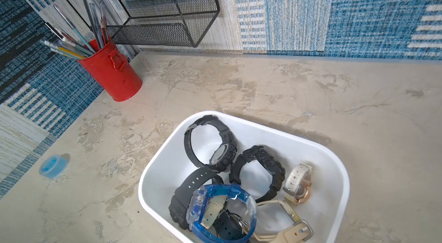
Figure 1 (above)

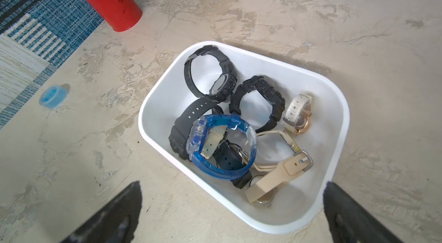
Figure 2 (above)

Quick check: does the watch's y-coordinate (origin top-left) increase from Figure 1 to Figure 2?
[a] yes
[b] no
[b] no

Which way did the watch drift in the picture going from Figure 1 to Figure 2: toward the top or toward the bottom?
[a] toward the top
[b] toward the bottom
[a] toward the top

